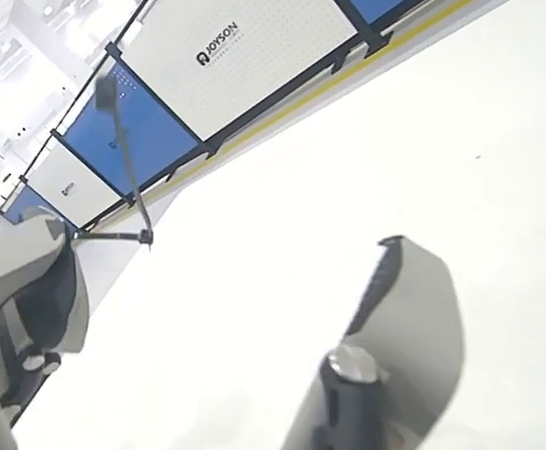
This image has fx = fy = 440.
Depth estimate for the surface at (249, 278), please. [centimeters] It's 41.8 centimeters away.
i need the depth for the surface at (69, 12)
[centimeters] 490.4 centimeters from the camera.
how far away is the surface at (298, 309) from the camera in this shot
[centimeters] Around 34.2 centimeters.
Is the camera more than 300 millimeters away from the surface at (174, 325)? yes
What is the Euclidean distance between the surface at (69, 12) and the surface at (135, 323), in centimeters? Looks like 557.9 centimeters.
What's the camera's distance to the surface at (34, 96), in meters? Maybe 4.848 meters.
